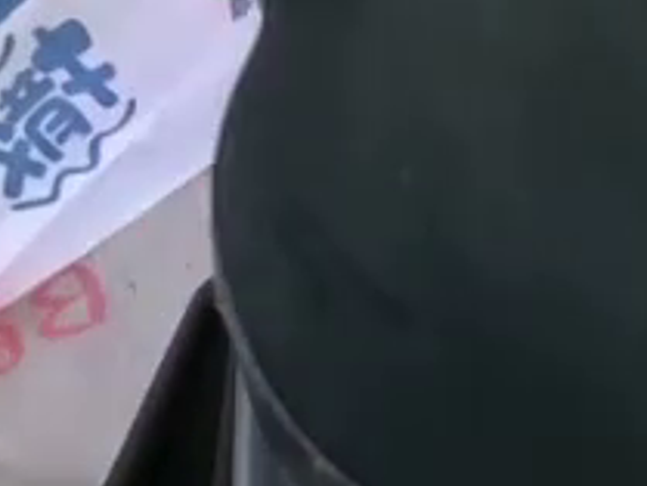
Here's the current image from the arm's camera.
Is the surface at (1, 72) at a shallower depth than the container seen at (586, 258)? no
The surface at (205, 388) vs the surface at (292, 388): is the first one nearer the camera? no
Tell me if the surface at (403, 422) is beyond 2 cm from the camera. yes
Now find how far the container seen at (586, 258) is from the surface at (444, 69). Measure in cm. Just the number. 1.3
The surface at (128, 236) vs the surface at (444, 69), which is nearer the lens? surface at (444, 69)
